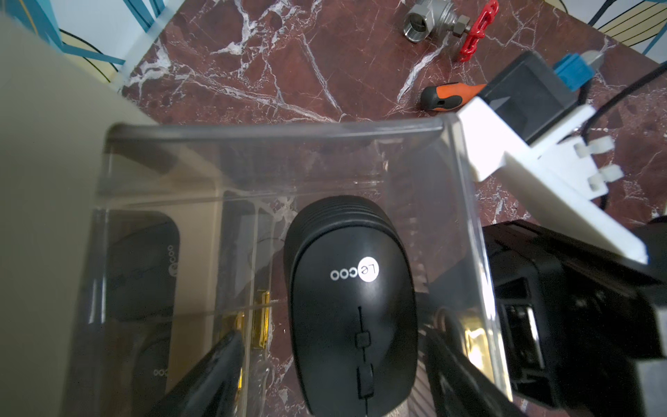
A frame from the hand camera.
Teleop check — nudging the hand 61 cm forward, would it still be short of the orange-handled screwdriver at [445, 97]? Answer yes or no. no
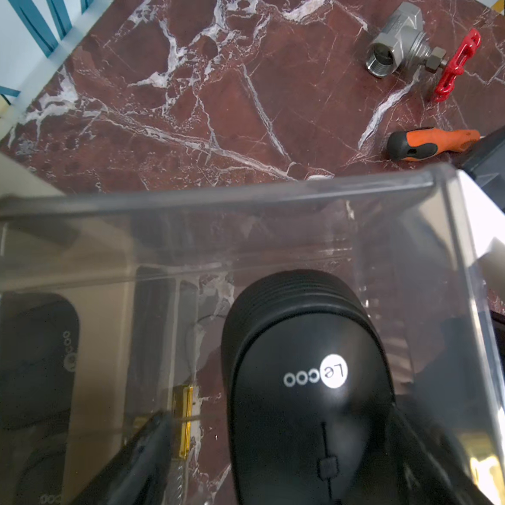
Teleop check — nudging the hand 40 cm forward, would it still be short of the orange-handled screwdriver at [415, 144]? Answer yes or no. no
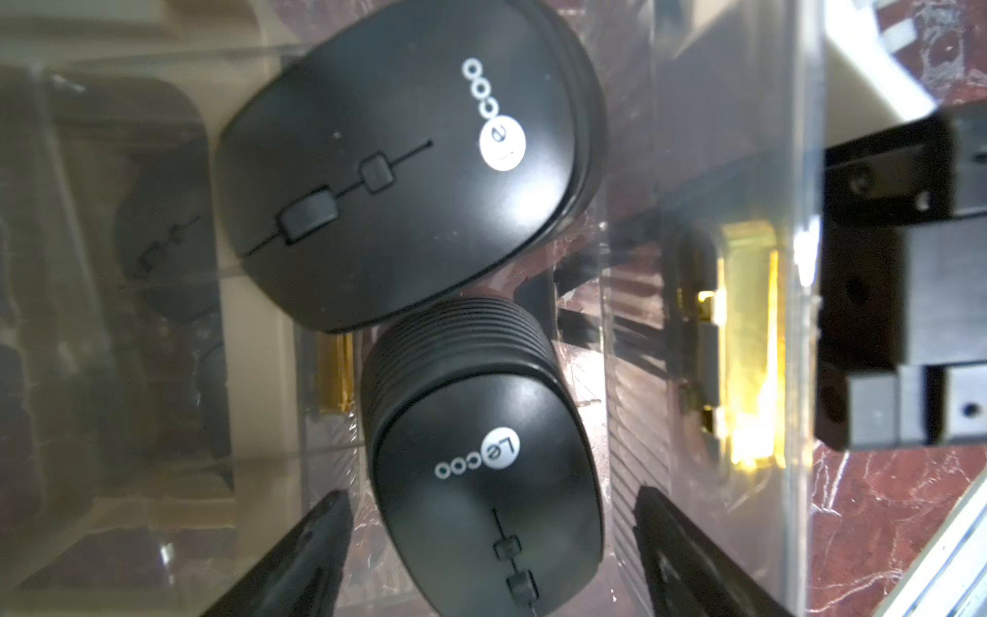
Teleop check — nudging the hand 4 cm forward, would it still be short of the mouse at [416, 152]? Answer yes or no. no
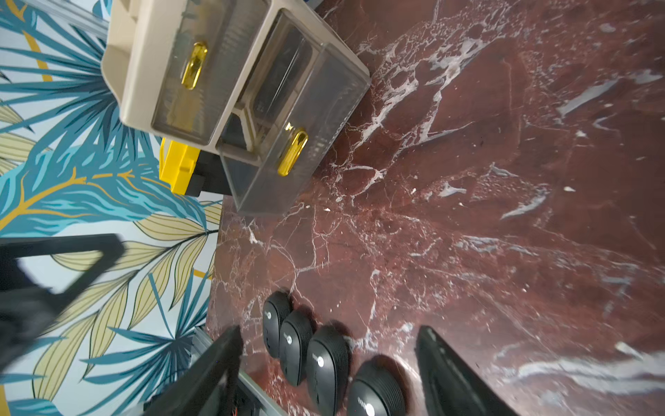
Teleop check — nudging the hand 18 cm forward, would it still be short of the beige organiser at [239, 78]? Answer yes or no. yes
